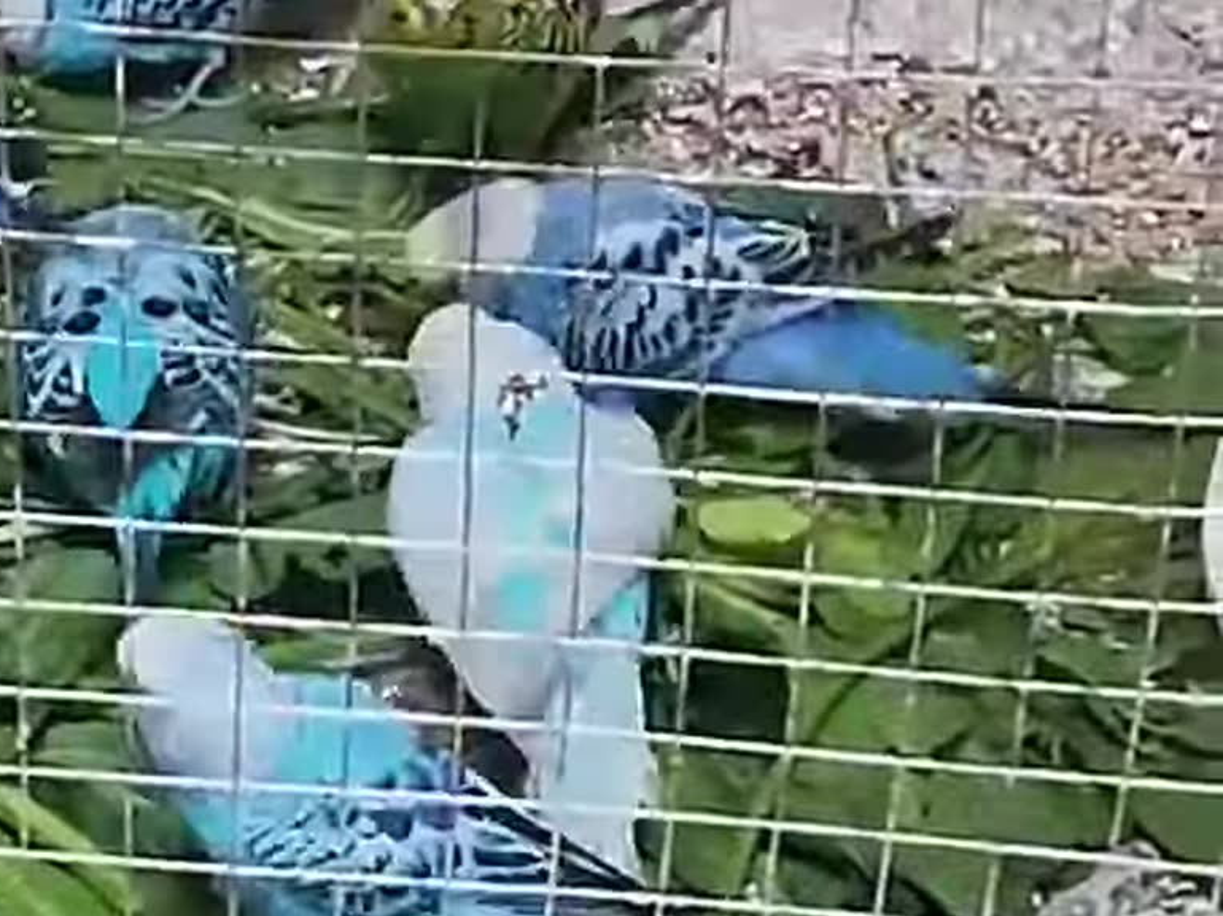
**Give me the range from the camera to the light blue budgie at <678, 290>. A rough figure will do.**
1.5 m

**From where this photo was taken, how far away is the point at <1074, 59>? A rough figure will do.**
1.5 m

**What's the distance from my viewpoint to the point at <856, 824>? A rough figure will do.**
1.6 m

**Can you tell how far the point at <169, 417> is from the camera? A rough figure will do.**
1.5 m

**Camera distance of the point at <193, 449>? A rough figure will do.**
1.5 m

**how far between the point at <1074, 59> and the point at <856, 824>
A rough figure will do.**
0.2 m

